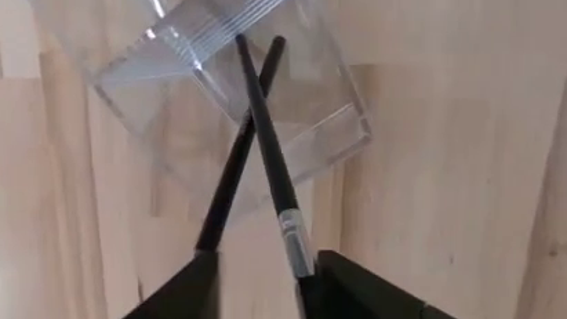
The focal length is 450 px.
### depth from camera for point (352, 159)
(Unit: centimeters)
20.4 cm

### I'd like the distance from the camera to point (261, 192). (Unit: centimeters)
21.3 cm

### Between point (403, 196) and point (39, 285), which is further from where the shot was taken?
Point (39, 285)

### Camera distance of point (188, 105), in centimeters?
20.9 cm

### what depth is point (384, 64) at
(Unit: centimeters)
19.4 cm

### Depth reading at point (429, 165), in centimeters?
20.0 cm

